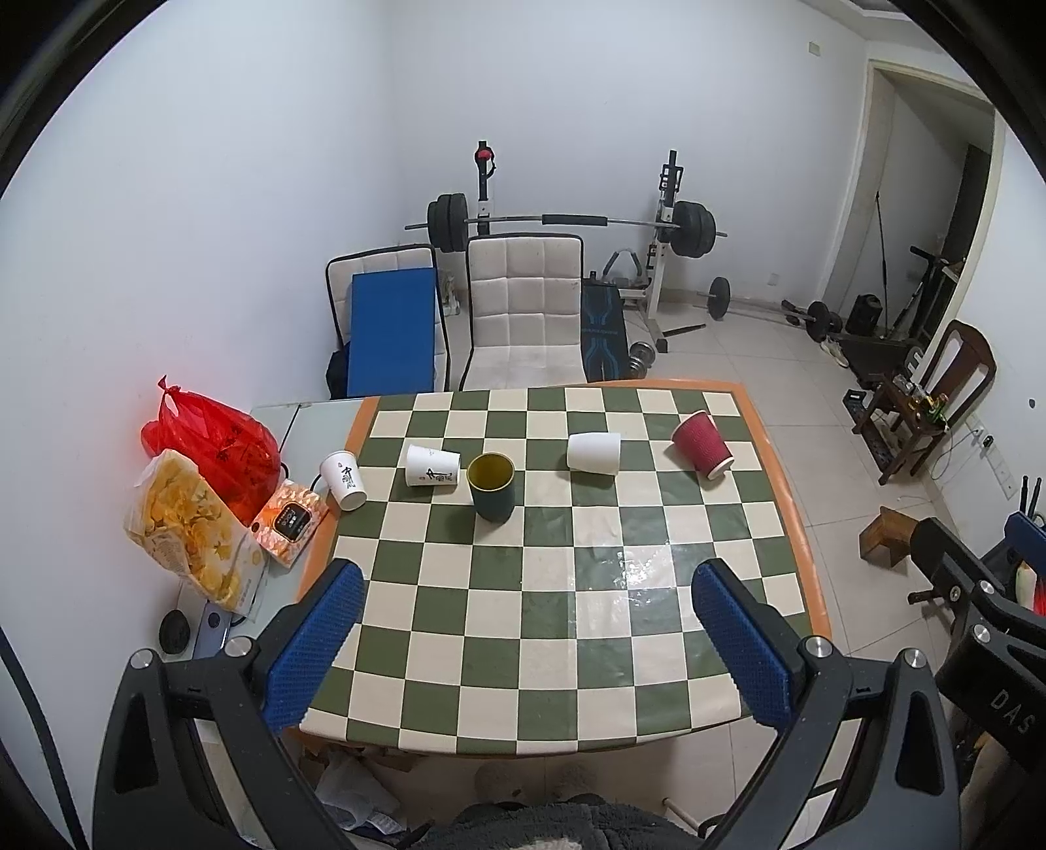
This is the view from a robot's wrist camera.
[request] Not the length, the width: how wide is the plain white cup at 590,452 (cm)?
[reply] Approximately 8.8cm
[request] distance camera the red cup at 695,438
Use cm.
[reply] Approximately 66.1cm
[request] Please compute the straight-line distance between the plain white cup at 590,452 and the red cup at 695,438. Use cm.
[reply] Approximately 19.3cm
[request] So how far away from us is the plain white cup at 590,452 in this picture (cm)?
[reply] Approximately 65.5cm
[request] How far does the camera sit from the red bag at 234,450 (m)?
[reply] Approximately 0.574m
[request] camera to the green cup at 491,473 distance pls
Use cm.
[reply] Approximately 60.3cm
